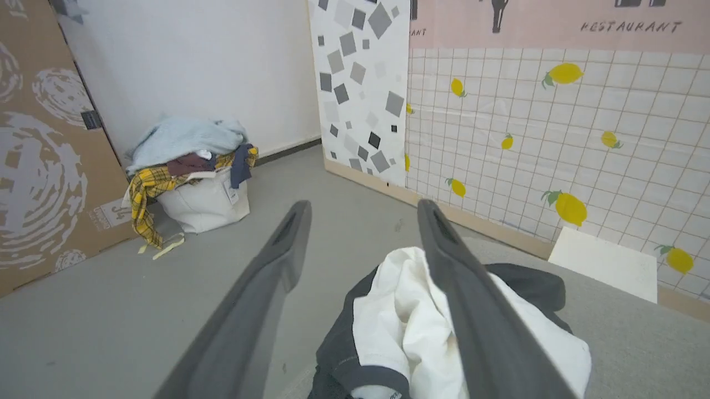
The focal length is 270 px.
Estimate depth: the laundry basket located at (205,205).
Somewhere near 3.5 ft.

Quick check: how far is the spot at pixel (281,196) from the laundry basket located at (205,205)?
About 1.2 ft.

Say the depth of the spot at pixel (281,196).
4.5 ft.

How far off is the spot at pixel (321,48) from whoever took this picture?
Maybe 4.0 ft.

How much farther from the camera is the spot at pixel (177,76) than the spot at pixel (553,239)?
The spot at pixel (177,76) is farther by 1.4 ft.

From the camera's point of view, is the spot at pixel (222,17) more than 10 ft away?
no

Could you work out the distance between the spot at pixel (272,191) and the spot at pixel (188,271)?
They're about 1.9 ft apart.

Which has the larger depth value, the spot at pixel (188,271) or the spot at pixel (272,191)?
The farther one is the spot at pixel (272,191).

